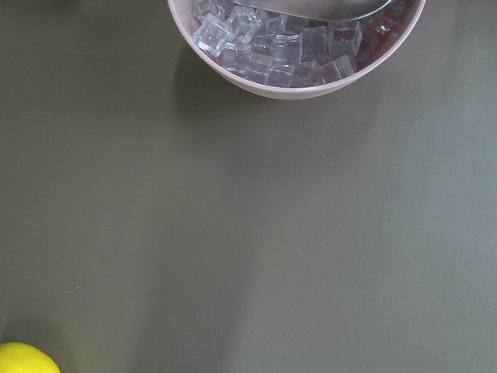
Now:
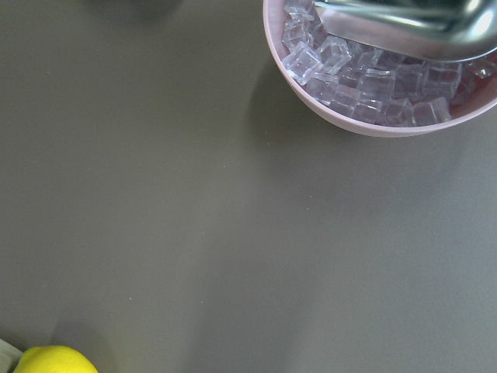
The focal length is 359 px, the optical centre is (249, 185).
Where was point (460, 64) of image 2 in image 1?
[357, 22]
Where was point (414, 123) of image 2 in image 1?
[323, 82]
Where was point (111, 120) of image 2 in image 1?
[34, 112]
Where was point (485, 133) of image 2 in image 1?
[395, 86]
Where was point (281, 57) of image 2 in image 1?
[191, 30]
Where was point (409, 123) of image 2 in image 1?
[319, 82]
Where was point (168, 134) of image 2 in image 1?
[95, 119]
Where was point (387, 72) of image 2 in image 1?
[296, 36]
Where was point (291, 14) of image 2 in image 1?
out of view
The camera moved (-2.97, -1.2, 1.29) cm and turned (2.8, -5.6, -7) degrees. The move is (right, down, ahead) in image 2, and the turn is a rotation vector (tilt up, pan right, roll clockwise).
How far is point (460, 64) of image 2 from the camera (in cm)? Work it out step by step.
Match in image 1: (357, 22)
Lens distortion: small
With the camera's turn undone = (357, 22) rotated by (-2.8, 5.6, 7) degrees = (412, 54)
Parallax in x = 412 - 460 = -48 px
Pixels from centre = 412 - 249 = 163 px
Depth = (focal length * move right - pixels from centre * move ahead) / parallax = (359 * (-2.97) - 163 * 1.29) / (-48) = (-1066.23 - 210.27) / (-48) = -1276.5 / (-48) = 26.6 cm
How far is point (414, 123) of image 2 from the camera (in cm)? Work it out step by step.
Match in image 1: (323, 82)
Lens distortion: small
With the camera's turn undone = (323, 82) rotated by (-2.8, 5.6, 7) degrees = (370, 110)
Parallax in x = 370 - 414 = -44 px
Pixels from centre = 370 - 249 = 121 px
Depth = (focal length * move right - pixels from centre * move ahead) / parallax = (359 * (-2.97) - 121 * 1.29) / (-44) = (-1066.23 - 156.09) / (-44) = -1222.32 / (-44) = 27.8 cm
